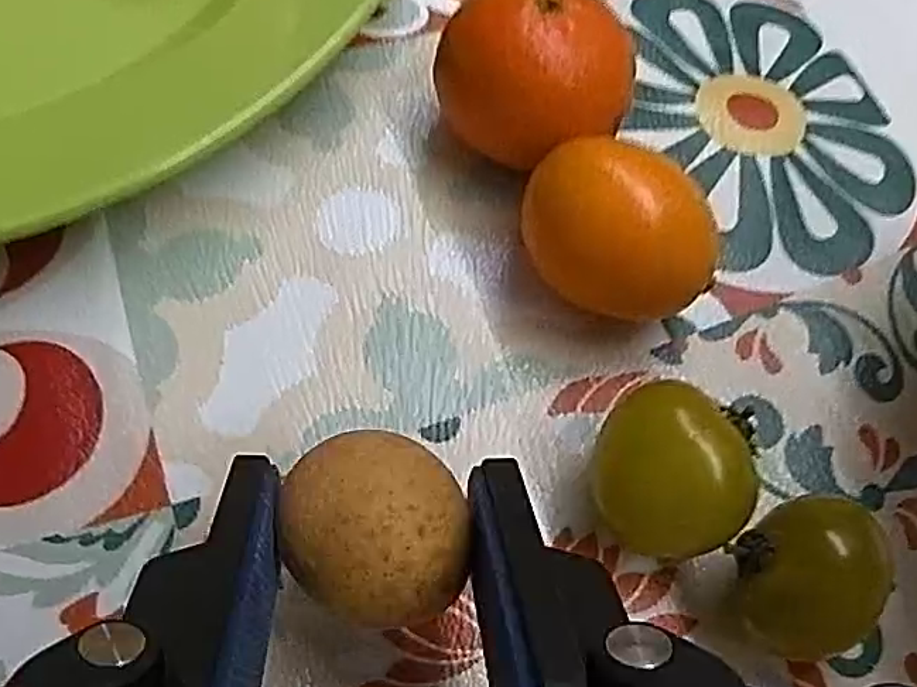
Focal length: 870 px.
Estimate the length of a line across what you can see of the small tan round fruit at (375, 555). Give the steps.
Real span ~ 2.7 cm
Endpoints: (375, 430), (375, 628)
Span in the image = 628 - 430 = 198 px
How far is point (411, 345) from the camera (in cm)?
16.2
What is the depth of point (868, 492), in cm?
14.7
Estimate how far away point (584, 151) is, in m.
0.150
